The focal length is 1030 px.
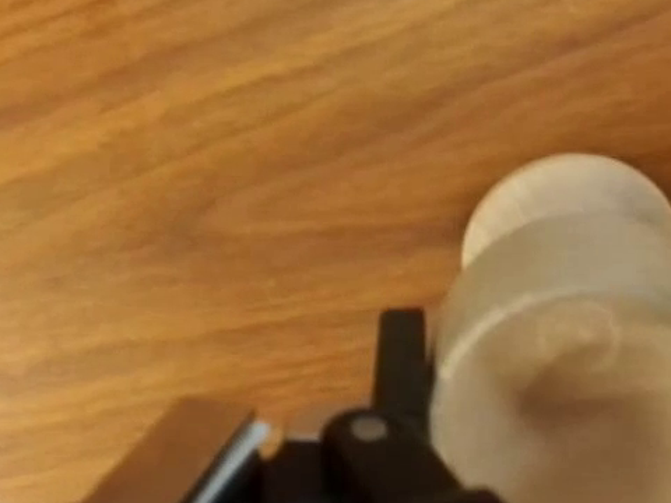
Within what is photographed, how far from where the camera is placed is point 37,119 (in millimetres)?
214

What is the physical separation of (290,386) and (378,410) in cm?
9.0

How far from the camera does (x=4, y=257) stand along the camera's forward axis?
22.6 centimetres

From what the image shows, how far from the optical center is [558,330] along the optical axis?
0.439 feet

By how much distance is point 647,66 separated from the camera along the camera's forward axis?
0.591 feet

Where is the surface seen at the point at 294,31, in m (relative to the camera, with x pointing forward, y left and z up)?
(0.194, 0.007, 0.041)

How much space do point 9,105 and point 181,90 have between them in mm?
38

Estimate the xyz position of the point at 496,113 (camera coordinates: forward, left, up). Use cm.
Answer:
(18.9, -3.0, 2.6)

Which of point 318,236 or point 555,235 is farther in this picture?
point 318,236

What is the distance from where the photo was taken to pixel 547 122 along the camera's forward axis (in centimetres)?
18.7

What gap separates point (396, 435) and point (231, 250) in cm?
9.6

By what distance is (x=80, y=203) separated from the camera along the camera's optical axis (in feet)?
0.711

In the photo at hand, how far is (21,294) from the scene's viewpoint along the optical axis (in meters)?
0.227

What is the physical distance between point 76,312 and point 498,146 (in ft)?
0.322

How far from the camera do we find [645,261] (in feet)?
0.452

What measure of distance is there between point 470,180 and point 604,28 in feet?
0.122

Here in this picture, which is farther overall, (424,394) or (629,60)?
(629,60)

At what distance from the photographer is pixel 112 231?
0.217 m

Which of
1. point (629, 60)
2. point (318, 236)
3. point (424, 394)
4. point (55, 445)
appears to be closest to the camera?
point (424, 394)

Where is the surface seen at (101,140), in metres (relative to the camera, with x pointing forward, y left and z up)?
(0.211, 0.047, 0.022)

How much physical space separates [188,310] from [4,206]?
4.5 cm

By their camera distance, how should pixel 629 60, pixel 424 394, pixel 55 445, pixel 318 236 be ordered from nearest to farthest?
1. pixel 424 394
2. pixel 629 60
3. pixel 318 236
4. pixel 55 445

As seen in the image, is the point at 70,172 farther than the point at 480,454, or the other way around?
the point at 70,172
